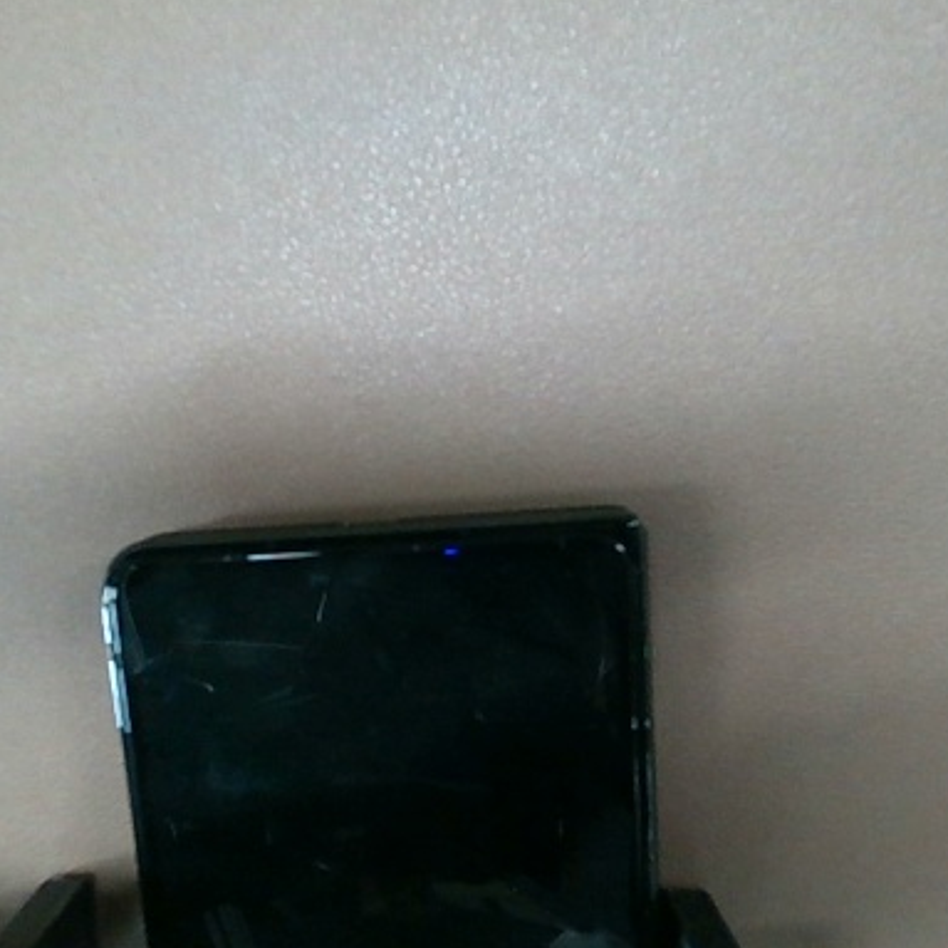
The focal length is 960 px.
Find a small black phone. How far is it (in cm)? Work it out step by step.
Pixel: (384, 721)
Edges: (136, 834), (651, 817)
Size in pixels = √((651 - 136)² + (834 - 817)²) = 515 px
Actual size ≈ 6.6 cm
Distance = focal length × actual size / size in pixels = 960 × 6.6 / 515 = 12.3 cm
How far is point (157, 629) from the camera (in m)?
0.119
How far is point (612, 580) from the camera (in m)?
0.117
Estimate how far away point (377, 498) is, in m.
0.132
